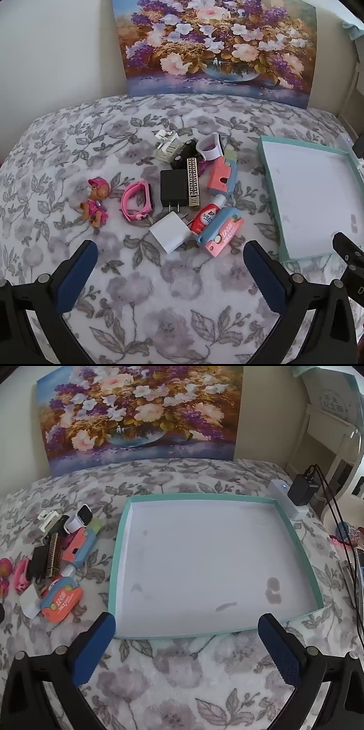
- From the camera, how far is the white charger at x=170, y=231, in centimeters?
- 21.5 cm
- Would the gold-patterned bar at x=193, y=182 be more than 10 cm from the camera in this shot?
- Yes
- Pick the nearer of pixel x=313, y=182 and the small red-and-white tube at x=208, y=215.
- The small red-and-white tube at x=208, y=215
- Say how far the blue-and-pink case at x=222, y=234 is from the small red-and-white tube at x=208, y=215. I need it in centimeters.
- 3.4 cm
- Find out if the black charger at x=173, y=191 is farther than 10 cm from the camera
- Yes
- Is the blue-and-pink case at x=222, y=234 less than 30 cm out from the lens?
- Yes
- Give me the direct distance from pixel x=109, y=81 to the small toy car at x=168, y=147. I need it in centimeters.
- 42.7 cm
- Along the viewing direction, how far away is the small toy car at x=168, y=147, in centimeters?
- 30.1 cm
